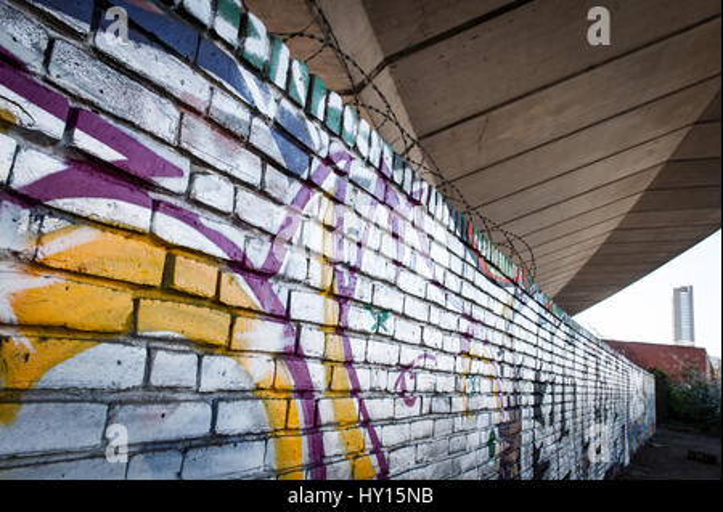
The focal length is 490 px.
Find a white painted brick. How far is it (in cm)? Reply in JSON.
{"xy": [113, 90], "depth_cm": 57.0}
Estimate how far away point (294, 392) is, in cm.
63.8
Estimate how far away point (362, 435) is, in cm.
68.4
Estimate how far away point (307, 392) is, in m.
0.65
